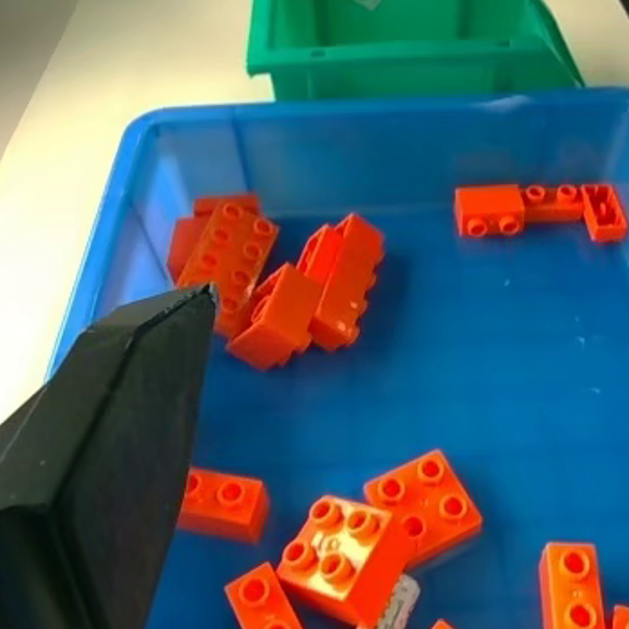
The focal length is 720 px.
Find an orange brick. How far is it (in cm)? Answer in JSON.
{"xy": [432, 506], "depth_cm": 23.0}
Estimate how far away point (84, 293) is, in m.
0.238
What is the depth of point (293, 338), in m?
0.266
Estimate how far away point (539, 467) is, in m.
0.247
